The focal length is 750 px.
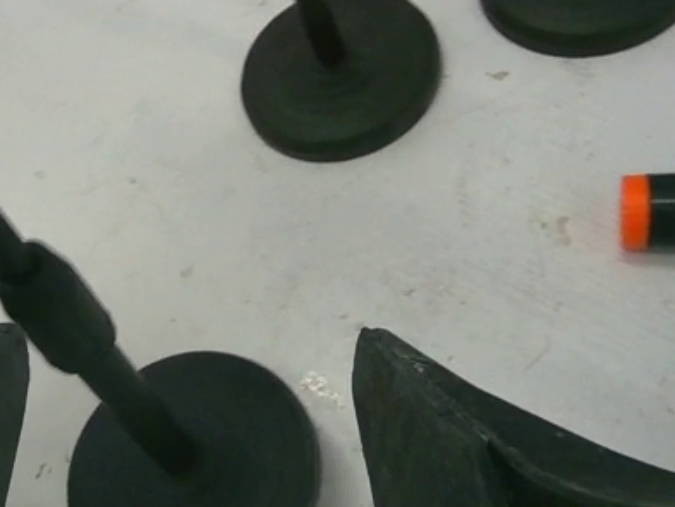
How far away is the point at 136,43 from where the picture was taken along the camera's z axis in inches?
19.51

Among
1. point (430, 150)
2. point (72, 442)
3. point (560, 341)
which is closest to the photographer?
point (560, 341)

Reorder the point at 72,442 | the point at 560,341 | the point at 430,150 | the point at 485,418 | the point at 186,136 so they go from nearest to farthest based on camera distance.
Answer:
the point at 485,418
the point at 560,341
the point at 72,442
the point at 430,150
the point at 186,136

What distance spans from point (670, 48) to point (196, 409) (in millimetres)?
297

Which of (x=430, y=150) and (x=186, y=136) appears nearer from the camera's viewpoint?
(x=430, y=150)

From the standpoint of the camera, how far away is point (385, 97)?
0.412 m

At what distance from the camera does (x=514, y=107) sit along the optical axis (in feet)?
1.349

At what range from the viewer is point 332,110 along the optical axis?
0.413 m

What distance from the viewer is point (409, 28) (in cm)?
42.9

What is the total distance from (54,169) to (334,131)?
0.188 meters

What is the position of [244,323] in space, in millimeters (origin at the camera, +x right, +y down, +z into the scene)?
(-49, 37, 387)

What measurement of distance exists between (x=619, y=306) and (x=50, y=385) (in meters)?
0.288

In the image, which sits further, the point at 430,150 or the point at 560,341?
the point at 430,150

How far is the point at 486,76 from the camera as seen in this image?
423 mm

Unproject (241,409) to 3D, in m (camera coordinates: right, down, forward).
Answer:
(-0.041, 0.066, 0.314)

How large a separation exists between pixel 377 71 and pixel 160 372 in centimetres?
20.2

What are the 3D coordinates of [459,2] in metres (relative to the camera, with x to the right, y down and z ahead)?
(0.069, -0.145, 0.450)

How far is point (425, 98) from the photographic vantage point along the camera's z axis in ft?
1.361

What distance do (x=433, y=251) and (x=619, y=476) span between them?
30.4cm

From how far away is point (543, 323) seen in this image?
35.8cm

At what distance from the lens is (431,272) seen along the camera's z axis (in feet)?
1.247

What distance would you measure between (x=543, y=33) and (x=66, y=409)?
32.3 cm

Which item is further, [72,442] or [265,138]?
[265,138]
